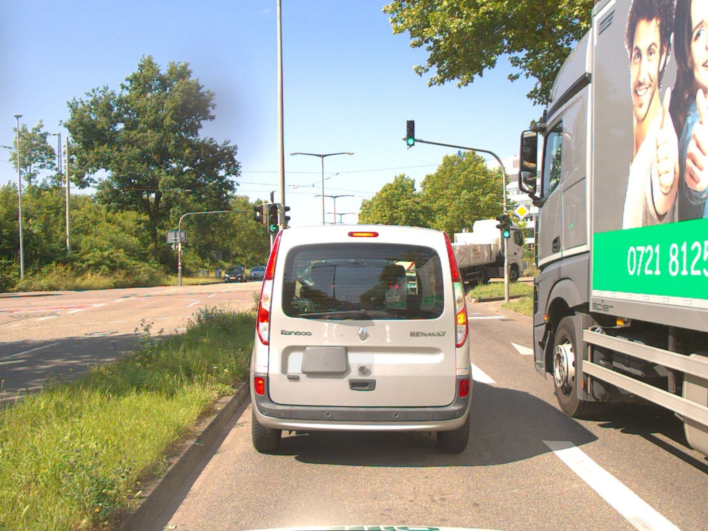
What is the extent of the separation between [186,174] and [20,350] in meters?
58.3

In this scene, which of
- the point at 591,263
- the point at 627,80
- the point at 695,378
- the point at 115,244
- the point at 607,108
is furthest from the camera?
the point at 115,244

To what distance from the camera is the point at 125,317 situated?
22.5 metres

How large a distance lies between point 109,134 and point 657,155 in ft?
229

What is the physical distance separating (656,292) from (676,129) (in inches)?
43.8

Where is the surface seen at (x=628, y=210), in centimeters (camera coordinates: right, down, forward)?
(221, -42, 577)

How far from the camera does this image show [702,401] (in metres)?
4.61

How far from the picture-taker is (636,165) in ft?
18.6

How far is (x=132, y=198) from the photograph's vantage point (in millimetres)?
71848

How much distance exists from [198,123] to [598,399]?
69.3 m

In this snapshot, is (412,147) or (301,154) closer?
(412,147)

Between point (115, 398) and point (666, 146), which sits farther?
point (115, 398)

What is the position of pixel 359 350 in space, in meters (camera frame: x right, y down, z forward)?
(0.04, 0.60, 5.29)

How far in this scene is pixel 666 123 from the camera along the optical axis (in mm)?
5045

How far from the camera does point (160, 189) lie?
65.9 m

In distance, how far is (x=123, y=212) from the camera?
74021 mm

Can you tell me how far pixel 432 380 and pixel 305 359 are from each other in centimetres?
96

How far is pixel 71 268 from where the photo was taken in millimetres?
46050

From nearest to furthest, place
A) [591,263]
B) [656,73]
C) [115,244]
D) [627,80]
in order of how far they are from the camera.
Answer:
[656,73], [627,80], [591,263], [115,244]

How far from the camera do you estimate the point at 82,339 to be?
15592 millimetres

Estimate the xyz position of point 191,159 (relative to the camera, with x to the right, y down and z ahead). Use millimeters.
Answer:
(-15776, -9747, 68977)

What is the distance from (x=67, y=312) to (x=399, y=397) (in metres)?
23.5

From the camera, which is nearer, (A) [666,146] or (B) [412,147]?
(A) [666,146]
